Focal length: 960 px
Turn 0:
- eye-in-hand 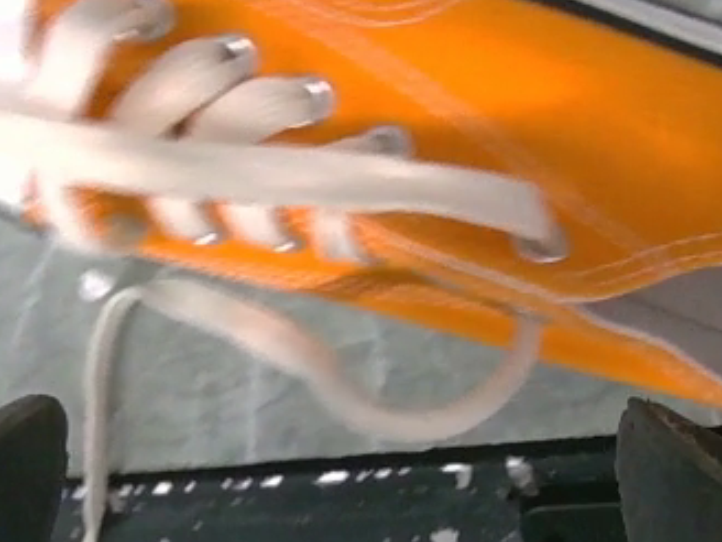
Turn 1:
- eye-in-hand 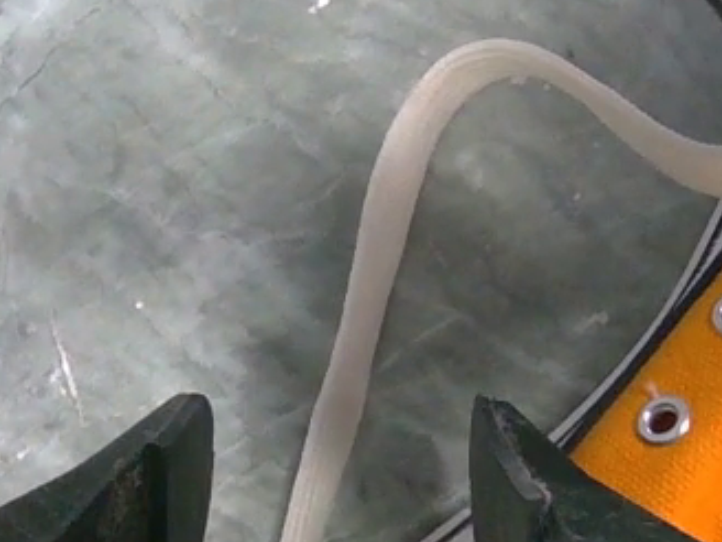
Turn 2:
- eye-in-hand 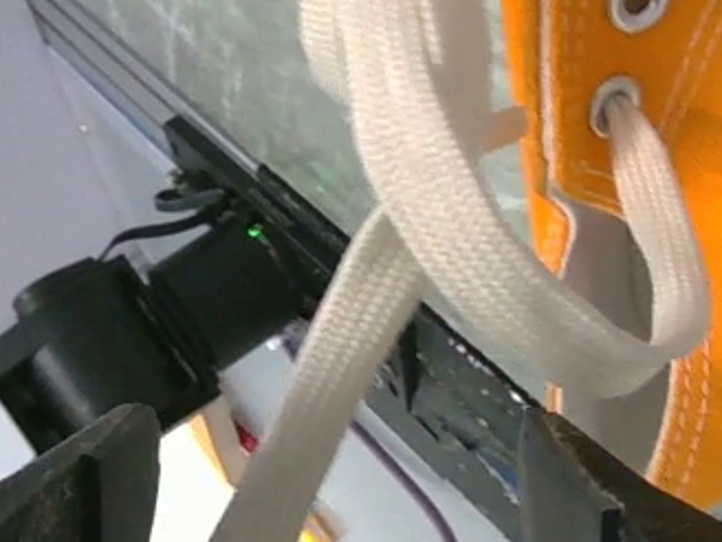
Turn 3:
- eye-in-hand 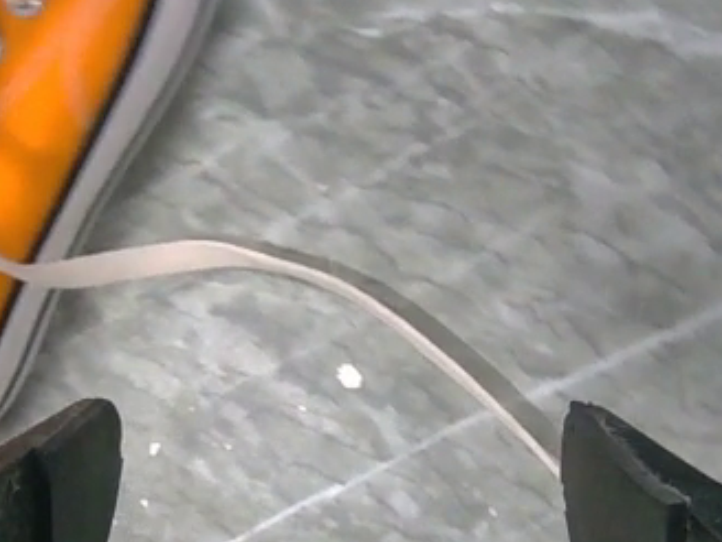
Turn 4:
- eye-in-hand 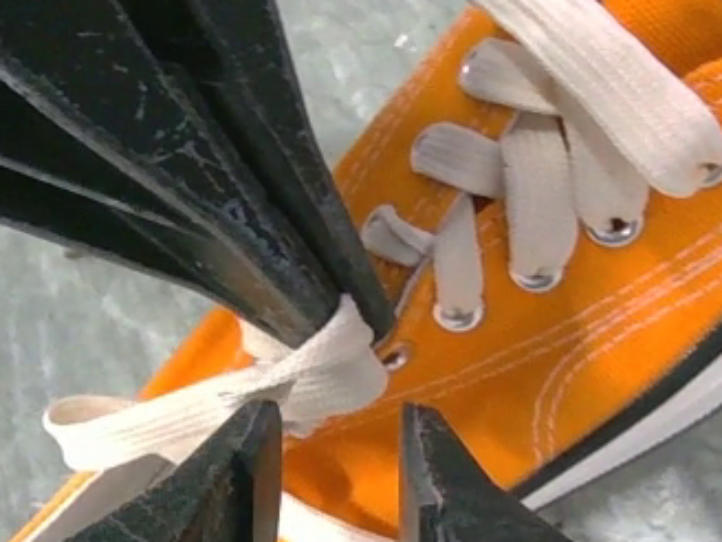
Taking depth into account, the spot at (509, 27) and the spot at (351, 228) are 4.1 centimeters apart.
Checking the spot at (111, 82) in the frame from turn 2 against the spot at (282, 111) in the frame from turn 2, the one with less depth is the spot at (282, 111) in the frame from turn 2.
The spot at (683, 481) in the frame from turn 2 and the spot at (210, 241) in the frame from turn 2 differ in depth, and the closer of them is the spot at (683, 481) in the frame from turn 2.
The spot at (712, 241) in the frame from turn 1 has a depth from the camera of 17.4 centimeters.
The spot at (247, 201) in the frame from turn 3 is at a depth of 28.3 centimeters.
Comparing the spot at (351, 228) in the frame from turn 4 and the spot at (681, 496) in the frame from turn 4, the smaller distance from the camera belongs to the spot at (351, 228) in the frame from turn 4.
